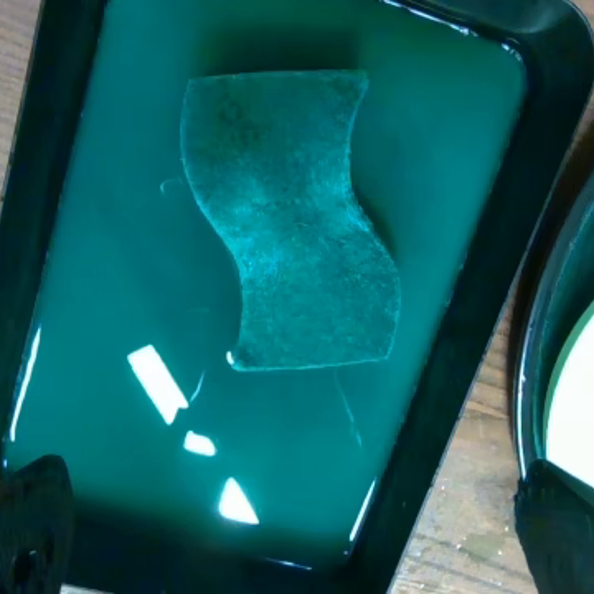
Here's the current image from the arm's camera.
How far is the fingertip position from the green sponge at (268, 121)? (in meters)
The fingertips are 0.138 meters from the green sponge at (268, 121).
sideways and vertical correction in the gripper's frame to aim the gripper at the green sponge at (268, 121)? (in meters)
Aligning the claw with the green sponge at (268, 121) in gripper coordinates takes 0.010 meters to the left and 0.044 meters up.
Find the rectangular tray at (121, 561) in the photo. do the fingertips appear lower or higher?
The fingertips are higher in the photo.
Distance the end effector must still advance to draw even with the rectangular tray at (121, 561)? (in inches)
The rectangular tray at (121, 561) is 3.8 inches ahead.
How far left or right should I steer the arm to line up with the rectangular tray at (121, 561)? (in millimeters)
81 millimeters to the left to line up with the rectangular tray at (121, 561).
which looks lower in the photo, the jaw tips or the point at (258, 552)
The point at (258, 552) is lower in the photo.
